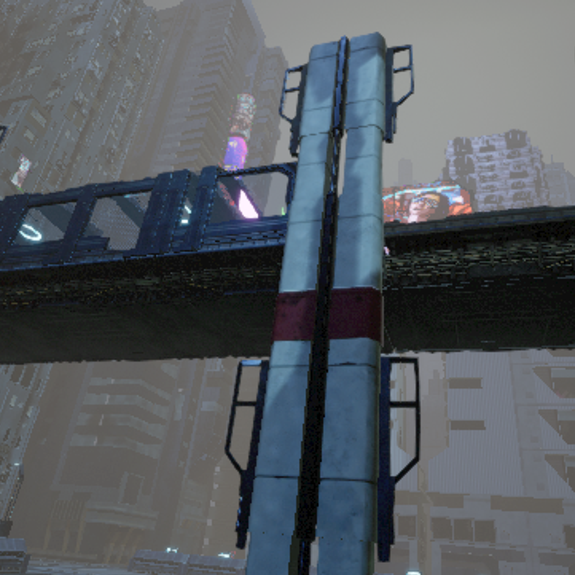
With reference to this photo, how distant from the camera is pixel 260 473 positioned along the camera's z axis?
9.04 meters

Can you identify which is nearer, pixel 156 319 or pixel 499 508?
pixel 156 319

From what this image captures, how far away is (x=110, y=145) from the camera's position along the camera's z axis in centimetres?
6778

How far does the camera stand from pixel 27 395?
175ft

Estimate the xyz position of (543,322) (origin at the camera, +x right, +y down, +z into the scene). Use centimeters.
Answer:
(656, 89, 1272)

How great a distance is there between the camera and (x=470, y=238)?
11.1m

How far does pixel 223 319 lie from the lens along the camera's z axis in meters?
14.7

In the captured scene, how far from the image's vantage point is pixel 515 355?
73.3 m

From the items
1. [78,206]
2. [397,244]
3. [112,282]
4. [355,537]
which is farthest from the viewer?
[78,206]

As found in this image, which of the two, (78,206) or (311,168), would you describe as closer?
(311,168)

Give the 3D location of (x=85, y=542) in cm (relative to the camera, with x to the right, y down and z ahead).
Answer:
(-2422, 3067, 6320)

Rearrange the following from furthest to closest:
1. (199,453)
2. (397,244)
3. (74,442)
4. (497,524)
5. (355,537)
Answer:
(199,453)
(74,442)
(497,524)
(397,244)
(355,537)

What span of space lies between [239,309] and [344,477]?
6409 mm

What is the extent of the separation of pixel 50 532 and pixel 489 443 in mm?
57904

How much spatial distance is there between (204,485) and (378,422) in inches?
3068

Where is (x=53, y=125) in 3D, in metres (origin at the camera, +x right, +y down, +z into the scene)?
(-26.94, -18.83, 59.95)

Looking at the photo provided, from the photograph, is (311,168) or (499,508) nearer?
(311,168)

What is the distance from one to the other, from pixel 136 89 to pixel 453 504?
2890 inches

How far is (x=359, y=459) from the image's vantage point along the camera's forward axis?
8590 millimetres

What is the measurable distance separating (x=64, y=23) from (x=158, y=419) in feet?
189

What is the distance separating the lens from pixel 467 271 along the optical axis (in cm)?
1132

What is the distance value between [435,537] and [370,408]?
6719 cm

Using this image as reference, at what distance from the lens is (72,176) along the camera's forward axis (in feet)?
207
